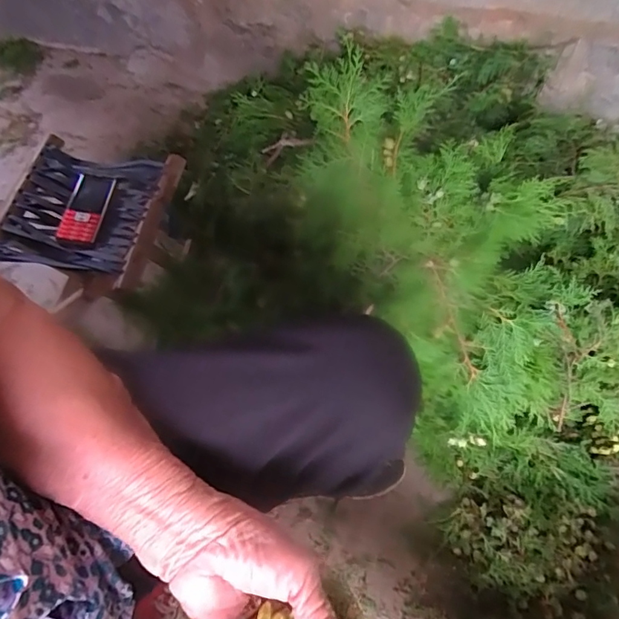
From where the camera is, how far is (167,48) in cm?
114.4

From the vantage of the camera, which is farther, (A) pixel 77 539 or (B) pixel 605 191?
(B) pixel 605 191

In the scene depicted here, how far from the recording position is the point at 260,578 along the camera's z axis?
25.5 cm

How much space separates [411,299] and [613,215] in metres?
0.358

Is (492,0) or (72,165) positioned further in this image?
(492,0)

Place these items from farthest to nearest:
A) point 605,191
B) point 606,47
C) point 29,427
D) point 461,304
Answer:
point 606,47 > point 605,191 > point 461,304 > point 29,427

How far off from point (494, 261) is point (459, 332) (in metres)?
0.110

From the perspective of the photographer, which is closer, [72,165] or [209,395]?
[209,395]

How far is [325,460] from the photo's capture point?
322 mm

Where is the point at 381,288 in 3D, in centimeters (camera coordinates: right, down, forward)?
(10.7, -3.2, 68.2)

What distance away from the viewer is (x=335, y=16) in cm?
97.9

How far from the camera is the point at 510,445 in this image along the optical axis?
0.681 meters

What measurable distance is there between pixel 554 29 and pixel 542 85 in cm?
15.5

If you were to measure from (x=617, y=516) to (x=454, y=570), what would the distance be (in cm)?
25.3

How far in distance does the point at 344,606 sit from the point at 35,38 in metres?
1.571

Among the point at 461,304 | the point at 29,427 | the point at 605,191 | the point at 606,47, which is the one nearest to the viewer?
the point at 29,427

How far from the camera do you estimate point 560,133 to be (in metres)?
0.770

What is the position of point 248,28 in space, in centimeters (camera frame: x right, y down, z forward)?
(-14.0, -64.3, 104.5)

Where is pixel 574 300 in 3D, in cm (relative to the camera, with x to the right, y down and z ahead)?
(36.2, -1.2, 62.5)

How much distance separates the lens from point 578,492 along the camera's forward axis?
665 millimetres

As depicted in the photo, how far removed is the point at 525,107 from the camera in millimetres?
941

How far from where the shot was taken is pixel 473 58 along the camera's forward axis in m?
0.940

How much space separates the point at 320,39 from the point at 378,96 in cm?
46.5
